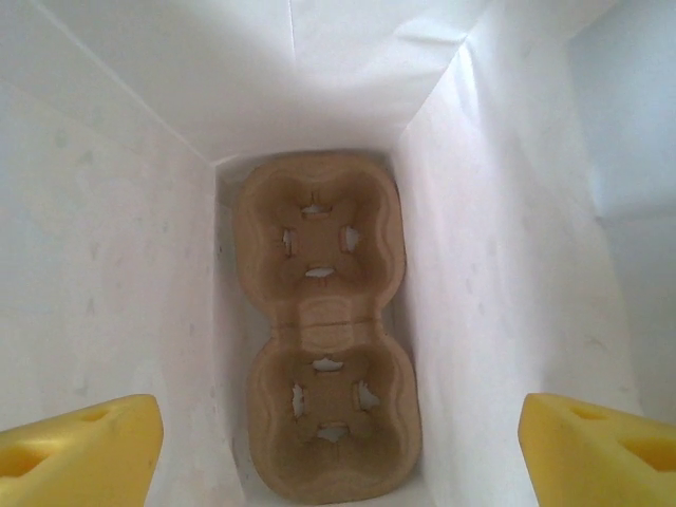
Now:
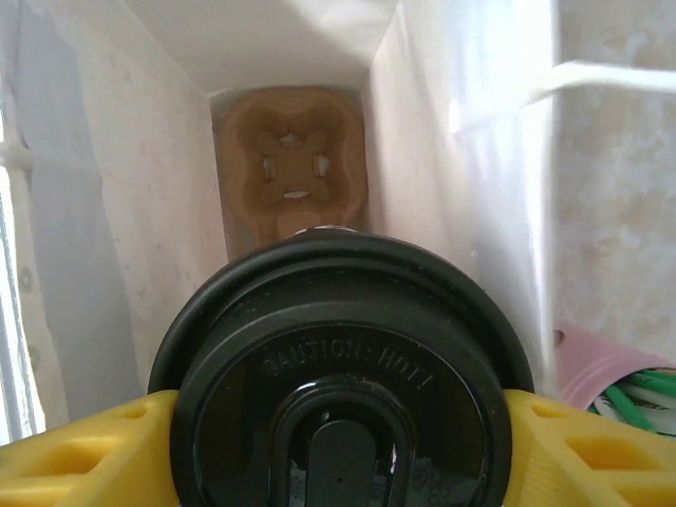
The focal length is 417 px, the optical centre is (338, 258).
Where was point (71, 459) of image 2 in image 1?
on the gripper
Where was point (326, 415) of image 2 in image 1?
out of view
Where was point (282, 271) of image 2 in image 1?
moved
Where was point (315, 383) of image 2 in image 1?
out of view
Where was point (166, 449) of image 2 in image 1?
on the gripper
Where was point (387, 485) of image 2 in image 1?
out of view
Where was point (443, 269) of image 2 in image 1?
moved
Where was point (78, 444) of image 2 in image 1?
on the gripper
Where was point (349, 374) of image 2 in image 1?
out of view
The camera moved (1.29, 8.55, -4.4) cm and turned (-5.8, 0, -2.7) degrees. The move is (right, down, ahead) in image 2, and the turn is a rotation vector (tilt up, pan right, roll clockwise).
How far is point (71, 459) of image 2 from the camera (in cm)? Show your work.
Match in image 1: it moves with the camera, so can't triangulate
Estimated depth: about 7.2 cm
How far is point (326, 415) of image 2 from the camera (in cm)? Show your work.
Match in image 1: out of view, so can't triangulate
Estimated depth: about 8.0 cm
